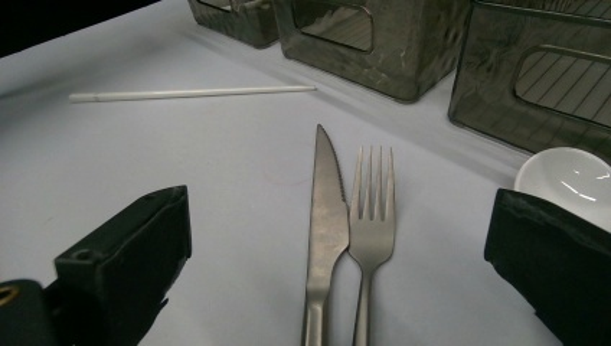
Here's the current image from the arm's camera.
(1) the depth at the knife seen at (326, 209)?
Solution: 0.172m.
(2) Distance to the point at (437, 58) exceeds distance to the point at (556, 268) by how much?
Solution: 0.149m.
(3) Estimate the distance between the camera and the point at (409, 196).
Solution: 0.172m.
(4) Which lies at the greater depth: the point at (487, 166) or the white spoon seen at (569, 176)?
Solution: The point at (487, 166).
(5) What's the z-distance of the fork seen at (371, 216) from the camera?
Solution: 0.167m.
(6) What distance is there between the knife seen at (326, 209) and the point at (409, 143)?
Solution: 0.072m.
(7) Going by depth from the camera, is the point at (211, 25) the nearer one relative to the point at (409, 143)?
Solution: No.
